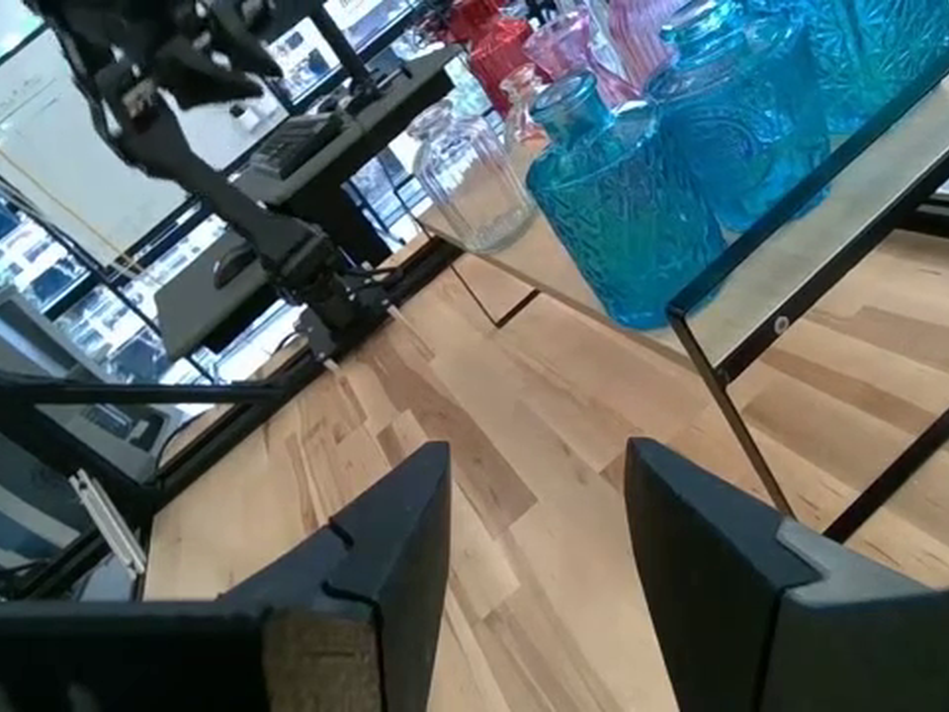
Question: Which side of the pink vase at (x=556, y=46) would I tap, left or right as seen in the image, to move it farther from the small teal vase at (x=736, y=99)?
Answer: right

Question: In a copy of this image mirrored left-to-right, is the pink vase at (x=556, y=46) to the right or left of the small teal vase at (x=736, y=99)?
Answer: right

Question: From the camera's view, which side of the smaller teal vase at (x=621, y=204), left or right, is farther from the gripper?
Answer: right

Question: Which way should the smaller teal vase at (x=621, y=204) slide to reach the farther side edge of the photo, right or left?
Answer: left

